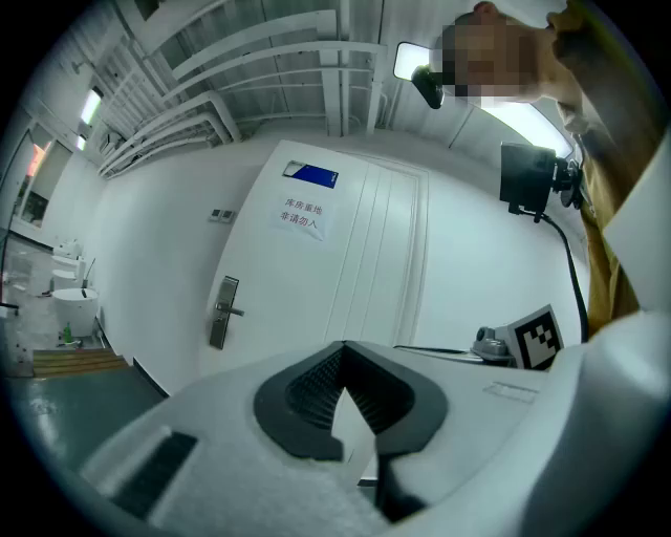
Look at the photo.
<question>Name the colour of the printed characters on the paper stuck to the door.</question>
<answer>The printed characters are red.</answer>
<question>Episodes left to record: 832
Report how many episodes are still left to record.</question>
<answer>There are 832 episodes left to record.</answer>
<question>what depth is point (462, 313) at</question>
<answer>Around 69.8 centimeters.</answer>
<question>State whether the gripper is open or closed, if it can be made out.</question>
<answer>The gripper's state isn't clear, as the dark jaw-like parts meet at the top but have a gap between them lower down.</answer>
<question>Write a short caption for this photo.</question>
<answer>A fisheye view past a gripper shows a closed white door with signs on it, and a person with a blurred face at the upper right.</answer>
